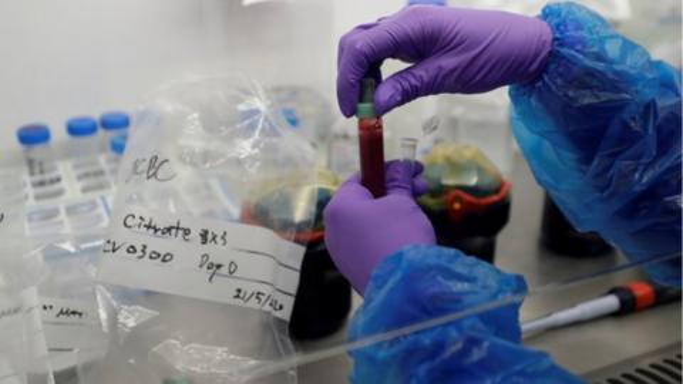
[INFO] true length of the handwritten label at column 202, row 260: 6.1 inches
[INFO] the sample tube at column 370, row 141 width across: 0.7 inches
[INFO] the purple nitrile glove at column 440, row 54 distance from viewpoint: 33.0 inches
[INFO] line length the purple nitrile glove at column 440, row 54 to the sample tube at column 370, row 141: 3.8 inches
